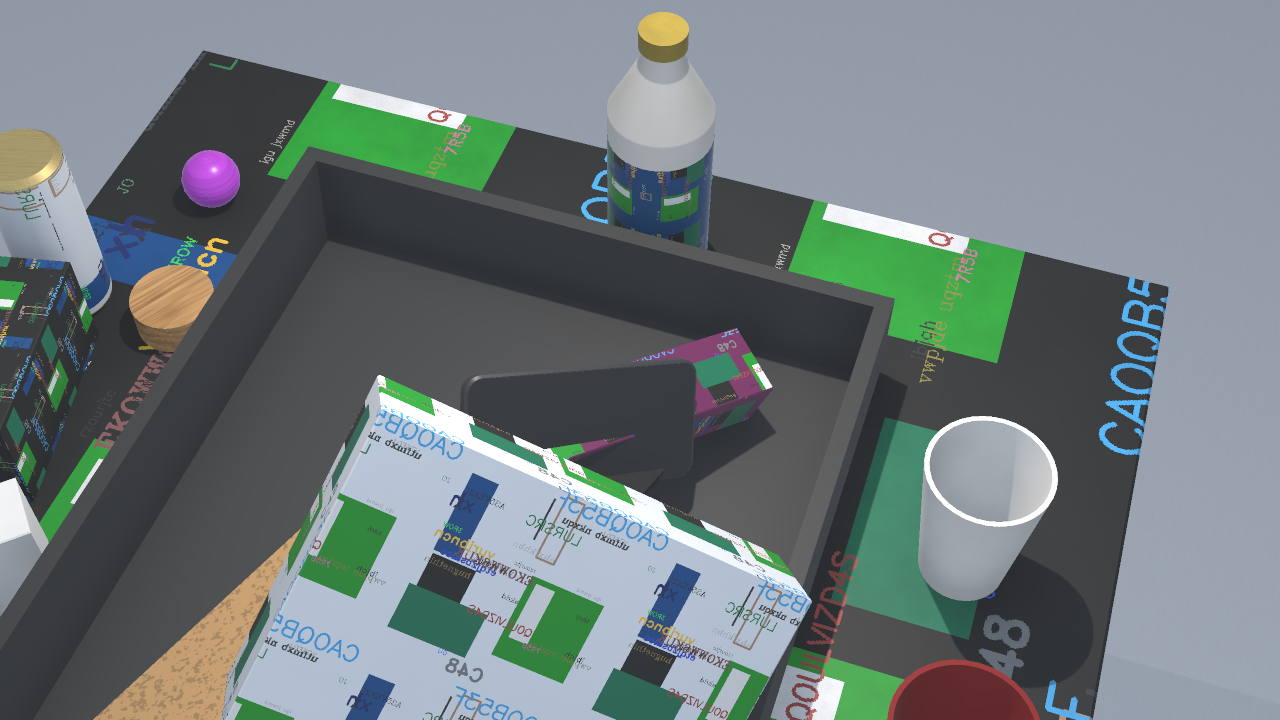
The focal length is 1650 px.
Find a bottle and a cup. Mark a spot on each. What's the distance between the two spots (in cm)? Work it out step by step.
Bottle: pixel (661, 139), depth ≈ 99.5 cm
Cup: pixel (986, 488), depth ≈ 97.1 cm
Difference in the image plane ≈ 28.4 cm
Depth difference = 99.5 - 97.1 = 2.4 cm
Straight-line distance = sqrt(difference in the image plane^2 + depth difference^2) = sqrt(28.4^2 + 2.4^2) = 28.5 cm
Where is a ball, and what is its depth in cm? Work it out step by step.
Position in the image: (210, 178)
Opposite edges: (182, 179), (239, 179)
Span in the image = 239 - 182 = 57 px
Physical span ≈ 3.8 cm
Depth = focal length * physical span / span in the image = 1650 * 3.8 / 57 = 110.0 cm
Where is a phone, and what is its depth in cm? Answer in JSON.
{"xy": [596, 411], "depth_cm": 94.7}
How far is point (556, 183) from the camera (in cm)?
118.0
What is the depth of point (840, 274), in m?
1.130
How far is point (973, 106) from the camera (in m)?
2.124
